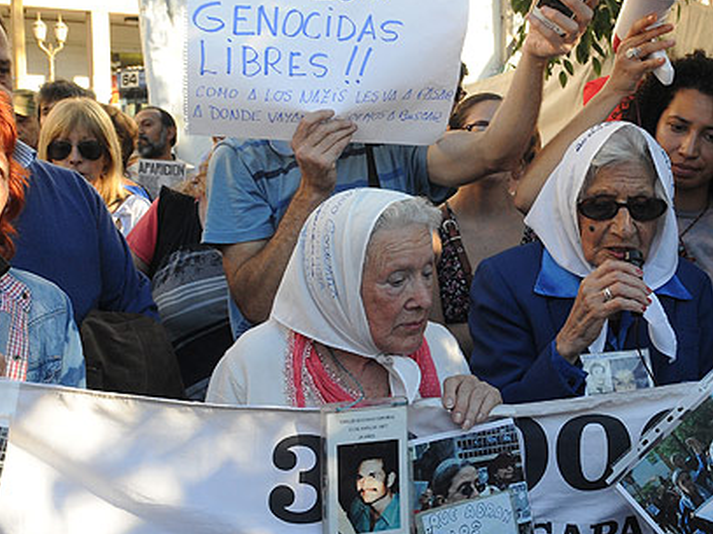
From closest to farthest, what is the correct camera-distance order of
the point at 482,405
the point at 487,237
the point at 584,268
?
1. the point at 482,405
2. the point at 584,268
3. the point at 487,237

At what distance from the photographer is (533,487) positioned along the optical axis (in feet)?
8.50

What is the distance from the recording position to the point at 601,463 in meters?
2.62

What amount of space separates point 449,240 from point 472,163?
1.01ft

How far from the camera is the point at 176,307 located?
377 centimetres

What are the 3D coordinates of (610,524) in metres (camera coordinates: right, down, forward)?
(0.57, 0.57, 2.62)

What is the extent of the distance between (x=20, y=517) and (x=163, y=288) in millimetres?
1513

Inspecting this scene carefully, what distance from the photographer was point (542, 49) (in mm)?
3288

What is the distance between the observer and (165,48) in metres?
6.28

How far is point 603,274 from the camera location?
8.58ft

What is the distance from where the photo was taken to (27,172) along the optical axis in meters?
2.83

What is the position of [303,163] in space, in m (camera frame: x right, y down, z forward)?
(-0.13, -0.26, 3.06)

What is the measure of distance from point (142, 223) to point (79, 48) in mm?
31055

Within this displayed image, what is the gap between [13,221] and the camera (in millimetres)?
2793

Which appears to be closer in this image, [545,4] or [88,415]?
[88,415]

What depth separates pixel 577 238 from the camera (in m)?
2.95

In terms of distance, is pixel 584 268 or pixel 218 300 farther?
pixel 218 300

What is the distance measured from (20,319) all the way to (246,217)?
85cm

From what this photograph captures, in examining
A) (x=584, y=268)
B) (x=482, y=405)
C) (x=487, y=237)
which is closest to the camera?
(x=482, y=405)

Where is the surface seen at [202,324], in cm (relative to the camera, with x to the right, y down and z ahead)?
(-47, 18, 373)

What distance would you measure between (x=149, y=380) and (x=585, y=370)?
1.00 m

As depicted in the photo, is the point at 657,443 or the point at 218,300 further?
the point at 218,300

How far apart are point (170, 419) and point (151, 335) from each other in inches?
14.9
